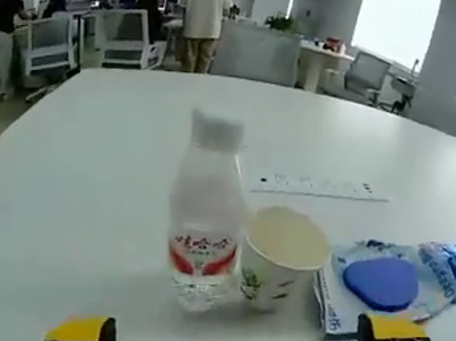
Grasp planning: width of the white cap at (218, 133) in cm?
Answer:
approximately 1.8 centimeters
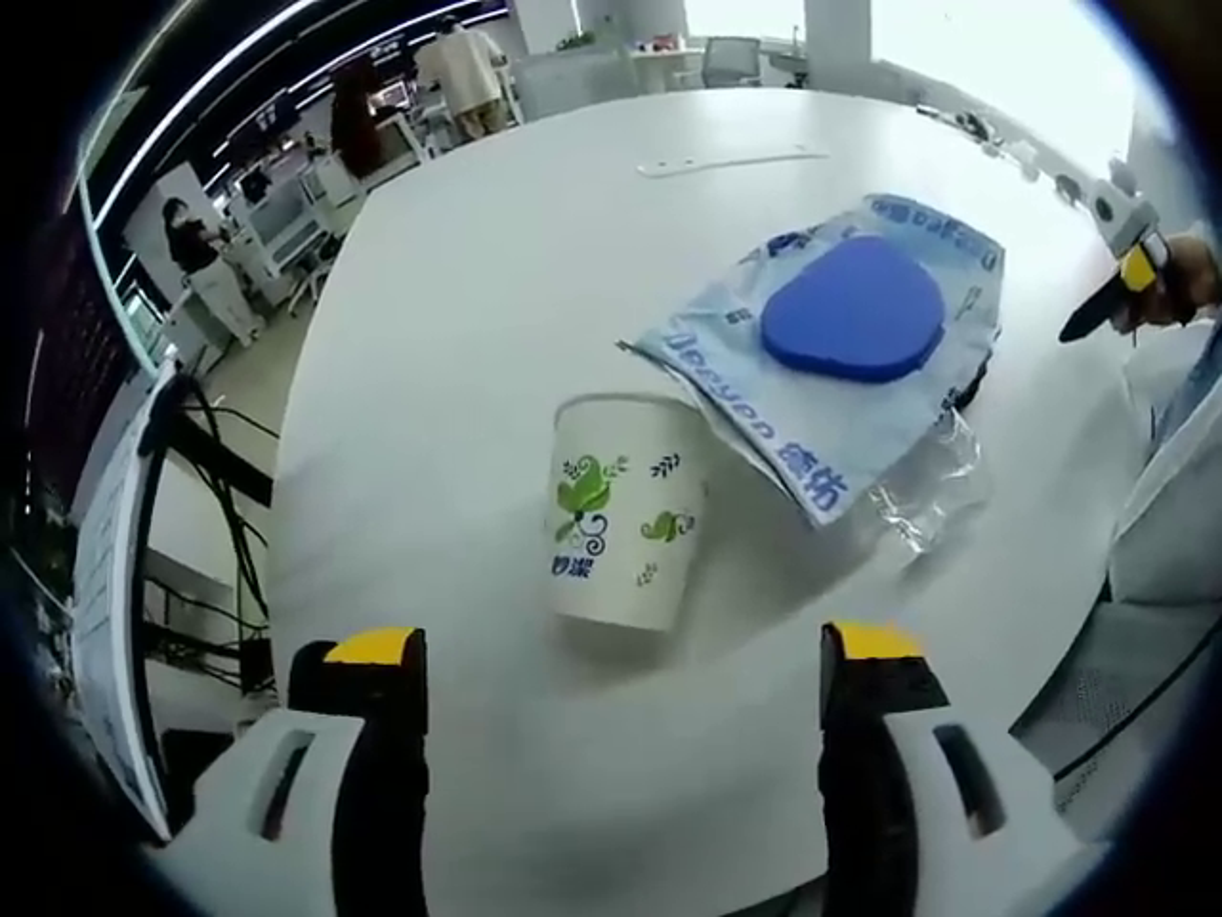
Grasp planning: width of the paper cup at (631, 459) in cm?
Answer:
approximately 5.5 centimeters
